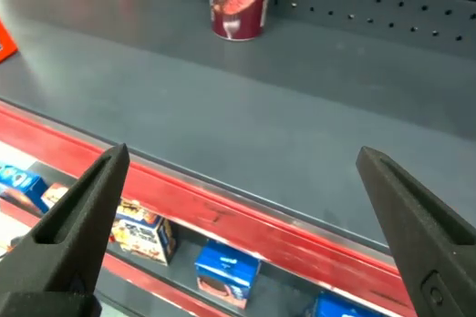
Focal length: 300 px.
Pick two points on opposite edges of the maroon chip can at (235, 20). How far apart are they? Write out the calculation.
Actual size ≈ 7.0 cm
Endpoints: (212, 20), (264, 20)
Apparent size = 264 - 212 = 52 px
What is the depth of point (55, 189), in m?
0.633
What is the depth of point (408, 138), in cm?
29.1
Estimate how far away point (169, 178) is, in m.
0.263
